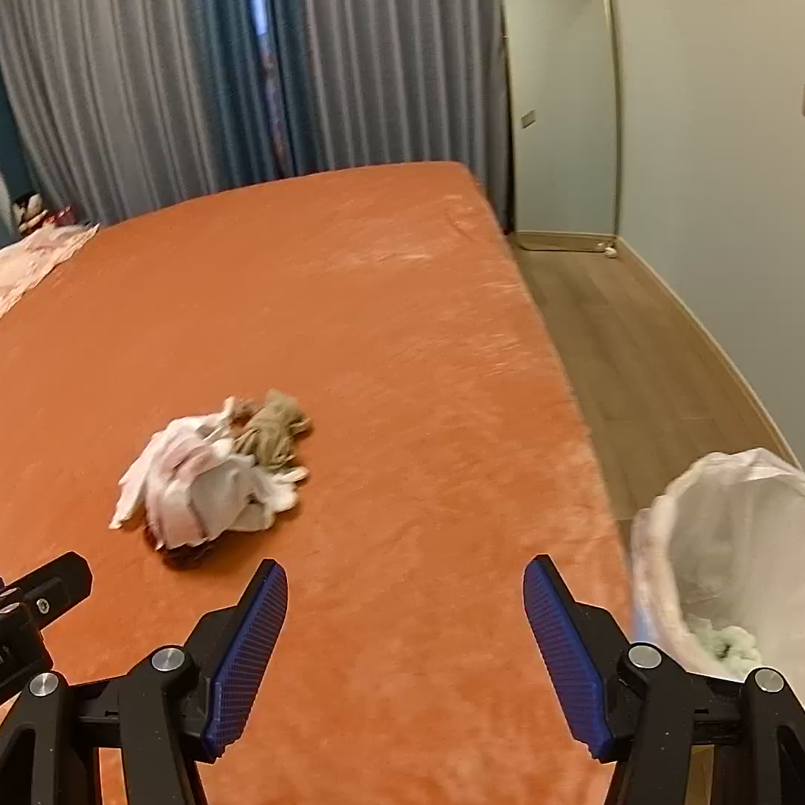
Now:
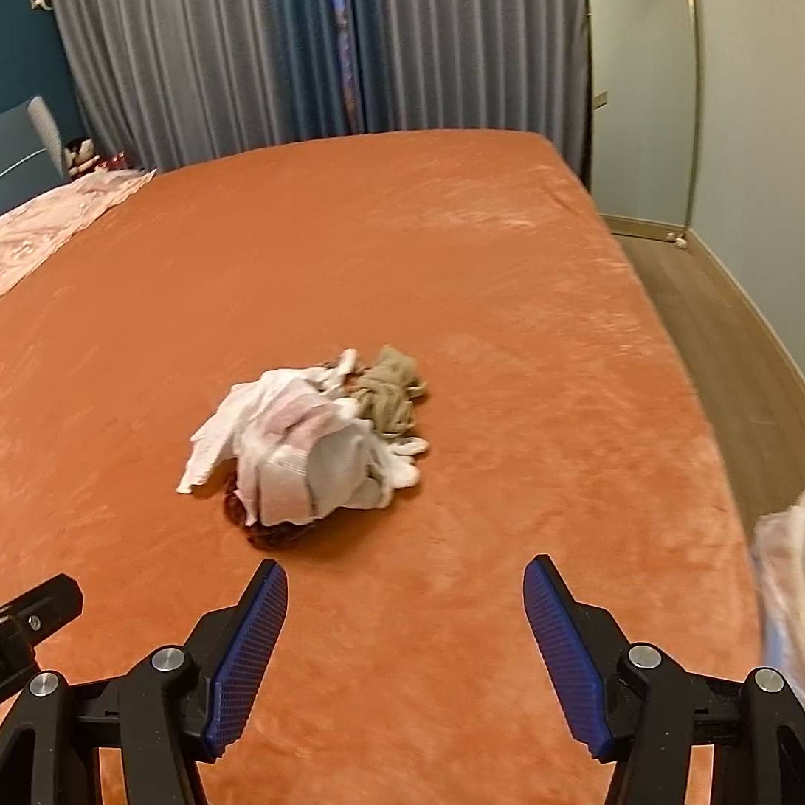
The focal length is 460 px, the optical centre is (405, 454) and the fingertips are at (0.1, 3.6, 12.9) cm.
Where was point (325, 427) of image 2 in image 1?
[204, 464]
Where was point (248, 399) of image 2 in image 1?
[158, 445]
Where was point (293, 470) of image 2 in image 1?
[180, 501]
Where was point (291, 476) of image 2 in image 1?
[180, 506]
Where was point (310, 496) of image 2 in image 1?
[198, 522]
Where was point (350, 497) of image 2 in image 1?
[234, 521]
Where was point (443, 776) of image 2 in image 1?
[315, 750]
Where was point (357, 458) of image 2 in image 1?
[235, 488]
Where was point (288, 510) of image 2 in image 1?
[183, 534]
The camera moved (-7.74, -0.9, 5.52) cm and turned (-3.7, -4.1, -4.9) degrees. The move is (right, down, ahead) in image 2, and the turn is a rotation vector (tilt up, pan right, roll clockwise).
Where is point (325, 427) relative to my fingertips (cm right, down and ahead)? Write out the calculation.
Same point in image 1: (204, 464)
Lens distortion: too large to triangulate
Depth by eye ≈ 27.5 cm
Right of the camera = (x − centre x) × depth ÷ focal length = (325 − 405) × 27.5 ÷ 460 = -4.8 cm
Down from the camera = (y − centre y) × depth ÷ focal length = (427 − 454) × 27.5 ÷ 460 = -1.6 cm
Offset = (right, down, depth) − fingertips = (-4.8, -1.6, 27.5) − (0.1, 3.6, 12.9) = (-4.9, -5.2, 14.6) cm
Between the fingers? no
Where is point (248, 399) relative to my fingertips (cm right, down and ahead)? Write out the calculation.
Same point in image 1: (158, 445)
Lens distortion: too large to triangulate
Depth by eye ≈ 35.3 cm
Right of the camera ≈ -12.7 cm
Down from the camera ≈ -4.4 cm
Offset = (right, down, depth) − fingertips = (-12.7, -4.4, 35.3) − (0.1, 3.6, 12.9) = (-12.8, -8.0, 22.4) cm
Between the fingers? no
